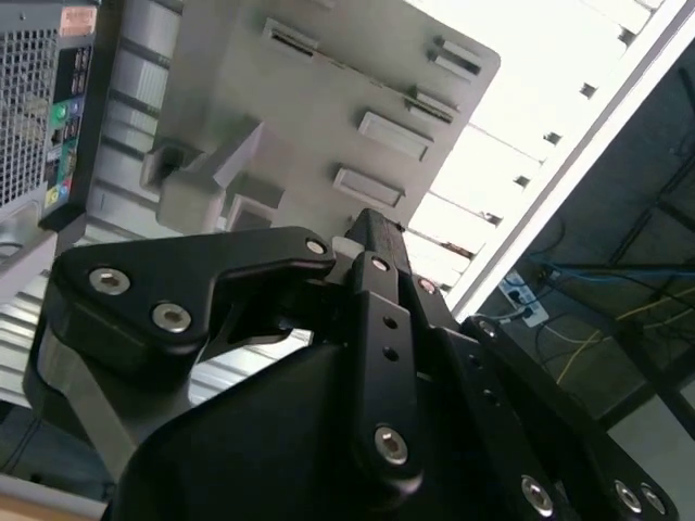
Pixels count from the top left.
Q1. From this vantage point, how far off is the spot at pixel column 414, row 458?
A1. Looks like 66 mm.

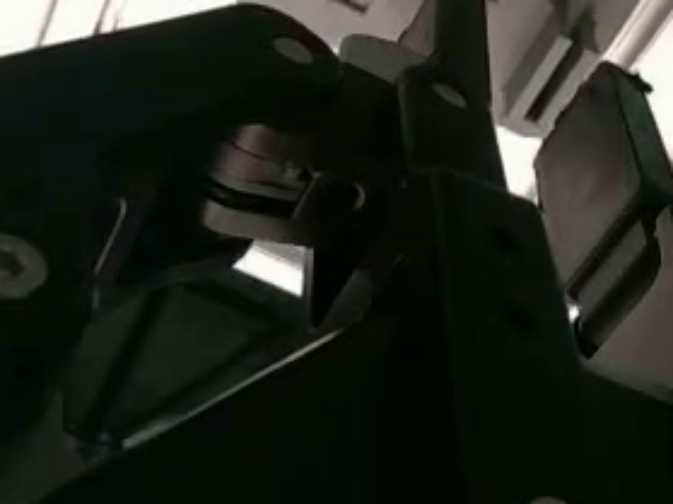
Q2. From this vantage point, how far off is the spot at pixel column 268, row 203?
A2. Looks like 115 mm.

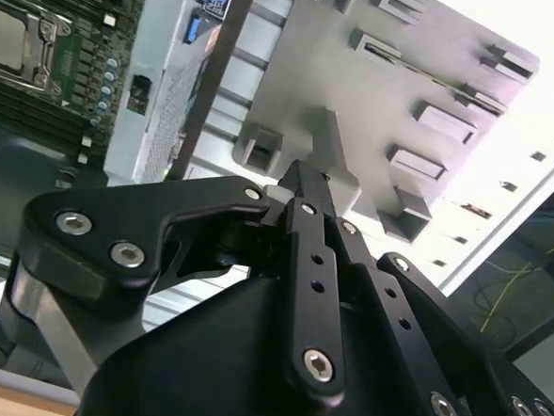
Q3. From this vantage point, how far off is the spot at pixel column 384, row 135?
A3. Looks like 358 mm.

